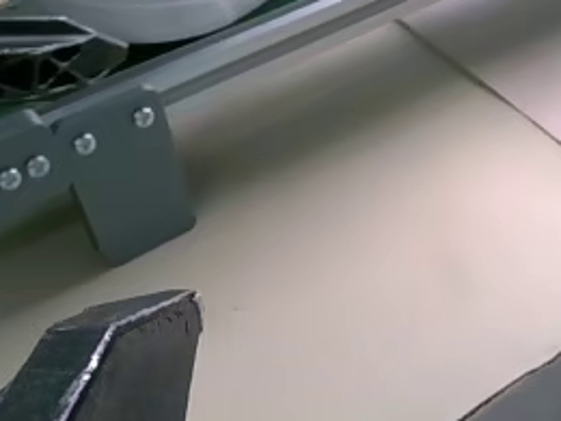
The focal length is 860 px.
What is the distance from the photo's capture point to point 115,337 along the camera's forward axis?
0.08 metres

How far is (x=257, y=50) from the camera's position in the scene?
1.155 feet

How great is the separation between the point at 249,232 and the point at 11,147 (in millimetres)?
106

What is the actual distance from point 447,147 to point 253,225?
0.10m

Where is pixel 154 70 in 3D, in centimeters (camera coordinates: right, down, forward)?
(-4.5, -5.2, 33.1)

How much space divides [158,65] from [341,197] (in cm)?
9.3

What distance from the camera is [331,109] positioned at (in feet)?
1.39

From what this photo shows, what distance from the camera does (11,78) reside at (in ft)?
0.97

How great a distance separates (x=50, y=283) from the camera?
0.35 m

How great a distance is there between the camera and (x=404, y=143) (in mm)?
394

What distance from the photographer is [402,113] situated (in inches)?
16.25

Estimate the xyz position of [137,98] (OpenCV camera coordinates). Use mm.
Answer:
(-50, -40, 320)

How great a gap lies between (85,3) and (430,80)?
17.9 centimetres

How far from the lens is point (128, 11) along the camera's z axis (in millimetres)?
330

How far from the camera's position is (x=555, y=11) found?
0.47 metres

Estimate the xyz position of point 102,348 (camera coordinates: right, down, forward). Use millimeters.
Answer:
(-15, 12, 76)
